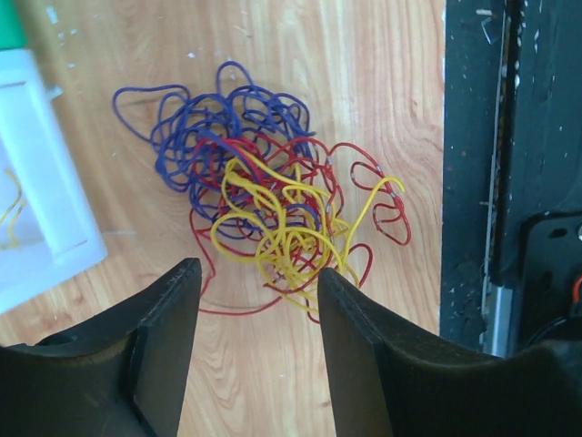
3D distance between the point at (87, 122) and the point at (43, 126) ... 35 millimetres
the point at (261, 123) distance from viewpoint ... 227 millimetres
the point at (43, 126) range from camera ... 195 millimetres
